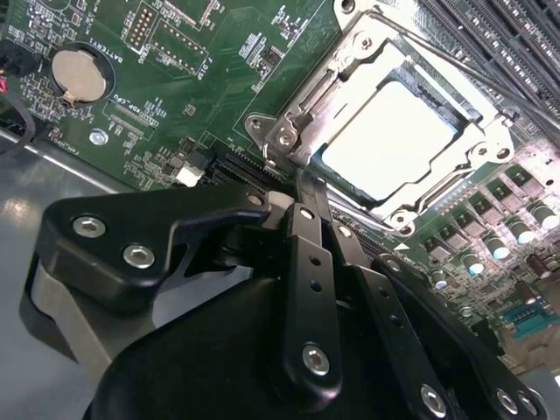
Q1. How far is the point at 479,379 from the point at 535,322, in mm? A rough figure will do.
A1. 171 mm

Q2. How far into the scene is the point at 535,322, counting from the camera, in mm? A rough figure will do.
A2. 209 mm

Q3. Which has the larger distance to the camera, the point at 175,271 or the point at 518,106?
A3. the point at 518,106

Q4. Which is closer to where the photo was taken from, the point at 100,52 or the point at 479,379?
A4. the point at 479,379

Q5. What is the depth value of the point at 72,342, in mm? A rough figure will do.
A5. 68 mm

